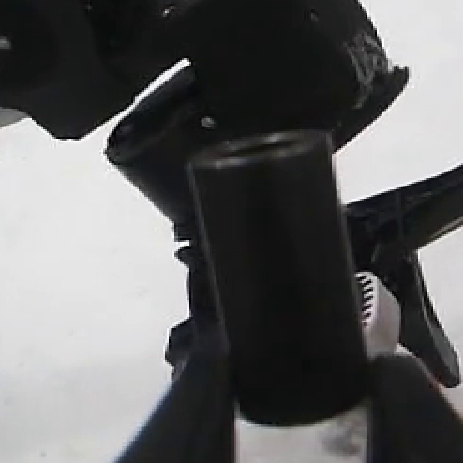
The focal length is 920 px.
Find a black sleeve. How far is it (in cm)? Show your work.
Location: (274, 253)
Opposite edges: (254, 137), (310, 422)
Size in pixels = √((310 − 254)² + (422 − 137)²) = 290 px
Real size ≈ 3.5 cm
Depth = focal length × real size ÷ size in pixels = 920 × 3.5 ÷ 290 = 11.1 cm
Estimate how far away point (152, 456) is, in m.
0.089
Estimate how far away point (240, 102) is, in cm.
32.0
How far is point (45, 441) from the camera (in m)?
0.520
